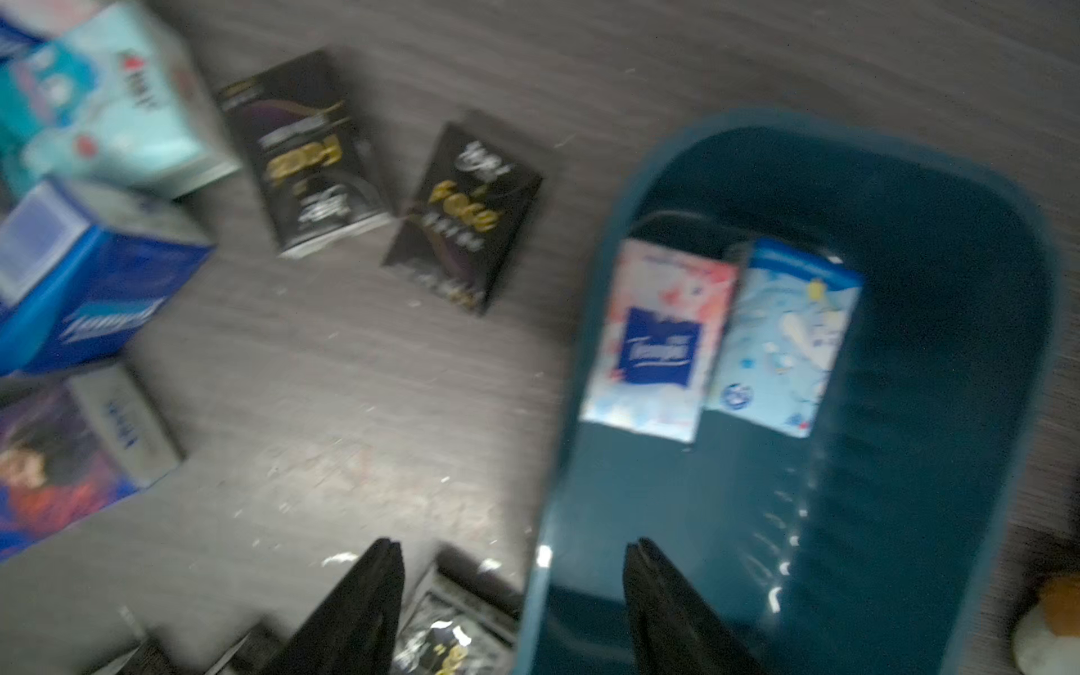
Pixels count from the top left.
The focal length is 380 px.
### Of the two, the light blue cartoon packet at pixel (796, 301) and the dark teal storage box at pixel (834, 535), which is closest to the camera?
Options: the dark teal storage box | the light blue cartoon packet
the light blue cartoon packet

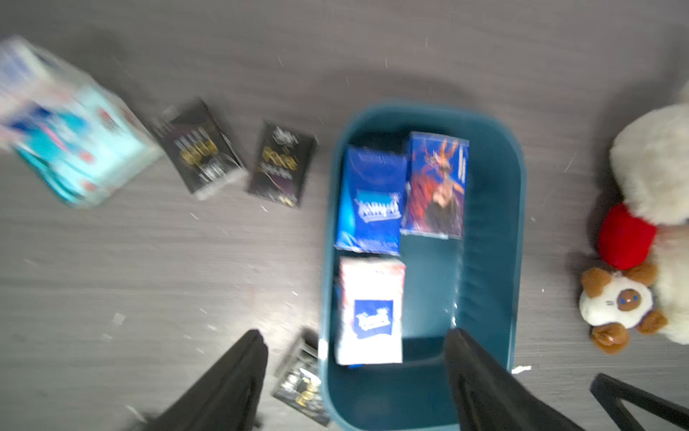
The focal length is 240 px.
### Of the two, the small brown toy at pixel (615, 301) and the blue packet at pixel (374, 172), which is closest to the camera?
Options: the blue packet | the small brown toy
the blue packet

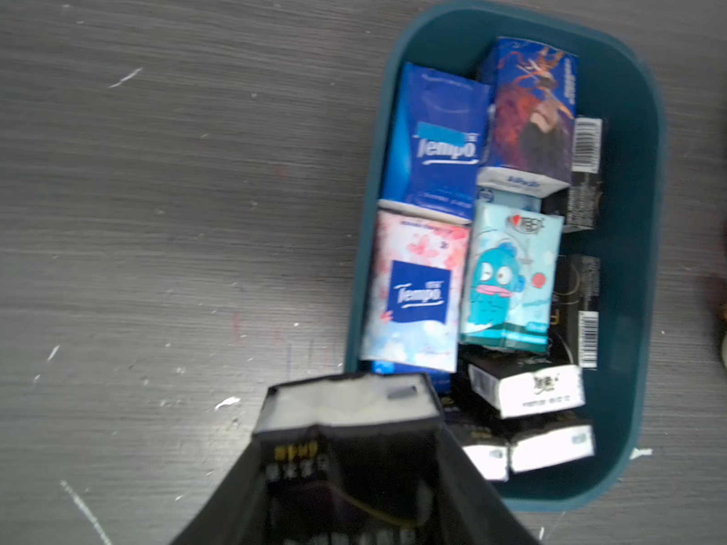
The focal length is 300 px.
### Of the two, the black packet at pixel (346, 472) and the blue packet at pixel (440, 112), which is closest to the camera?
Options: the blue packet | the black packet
the black packet

